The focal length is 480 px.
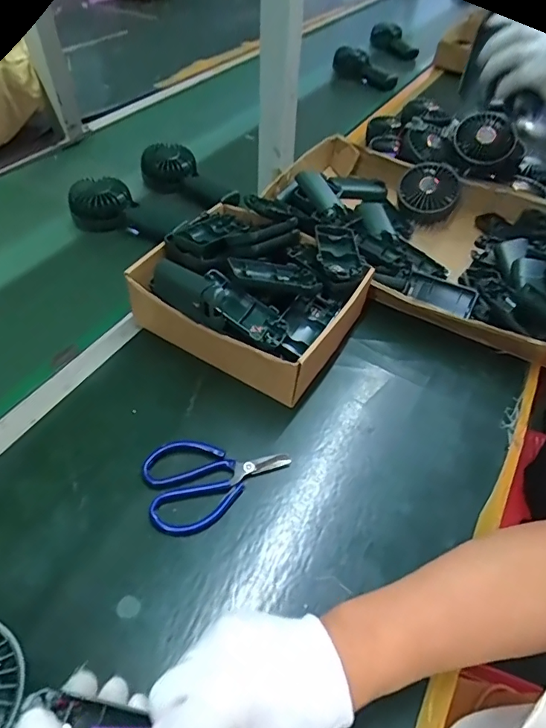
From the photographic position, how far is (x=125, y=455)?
443 millimetres

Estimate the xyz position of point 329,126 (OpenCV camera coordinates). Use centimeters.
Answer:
(14.5, -61.3, 125.5)

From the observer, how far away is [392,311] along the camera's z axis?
23.42 inches

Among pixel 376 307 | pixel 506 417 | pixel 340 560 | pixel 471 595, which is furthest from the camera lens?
pixel 376 307

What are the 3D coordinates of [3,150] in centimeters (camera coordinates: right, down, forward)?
(-46.8, -37.0, 84.2)

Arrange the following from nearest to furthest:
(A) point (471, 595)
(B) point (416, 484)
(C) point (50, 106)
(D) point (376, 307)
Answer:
(A) point (471, 595)
(B) point (416, 484)
(D) point (376, 307)
(C) point (50, 106)

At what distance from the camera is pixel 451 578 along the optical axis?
1.132 feet

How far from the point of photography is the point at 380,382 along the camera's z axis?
0.516 metres

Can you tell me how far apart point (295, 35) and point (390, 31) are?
0.963 meters

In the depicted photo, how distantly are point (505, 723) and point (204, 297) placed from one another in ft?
1.494

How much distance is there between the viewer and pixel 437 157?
2.410ft

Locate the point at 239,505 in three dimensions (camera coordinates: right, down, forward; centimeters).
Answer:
(-2.9, 12.1, 41.5)

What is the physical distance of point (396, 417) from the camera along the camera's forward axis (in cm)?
48.9

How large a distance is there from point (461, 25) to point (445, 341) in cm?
110.0

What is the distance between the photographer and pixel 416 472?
0.454 metres

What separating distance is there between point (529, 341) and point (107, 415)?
1.445 feet

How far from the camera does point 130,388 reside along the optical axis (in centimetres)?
48.7

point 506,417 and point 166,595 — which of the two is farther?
point 506,417

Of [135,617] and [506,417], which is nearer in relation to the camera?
[135,617]

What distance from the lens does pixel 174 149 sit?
77.0cm

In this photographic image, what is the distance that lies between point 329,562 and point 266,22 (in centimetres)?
58.0

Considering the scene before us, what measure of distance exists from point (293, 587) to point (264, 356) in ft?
0.639
